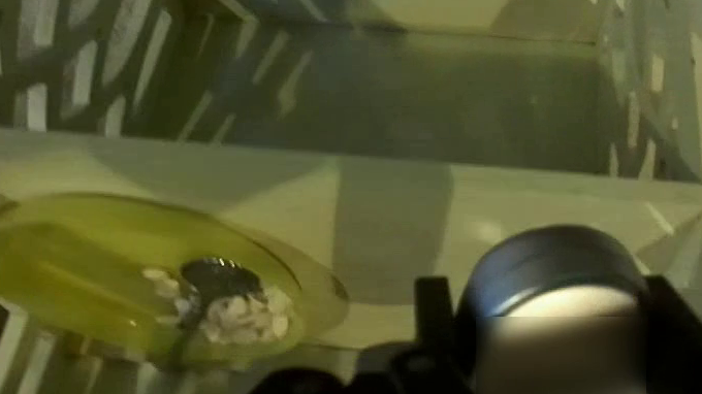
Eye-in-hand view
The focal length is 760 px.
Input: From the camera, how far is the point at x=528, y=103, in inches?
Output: Estimated at 25.1 inches.
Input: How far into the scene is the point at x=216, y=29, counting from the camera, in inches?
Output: 28.0 inches or so.
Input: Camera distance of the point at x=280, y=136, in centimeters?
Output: The camera is 64.4 centimeters from the point at x=280, y=136.
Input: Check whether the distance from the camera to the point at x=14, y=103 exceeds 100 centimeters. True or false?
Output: False.
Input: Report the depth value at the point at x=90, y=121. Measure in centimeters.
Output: About 56.2 centimeters from the camera.
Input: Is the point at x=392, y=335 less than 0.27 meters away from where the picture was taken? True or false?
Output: False.
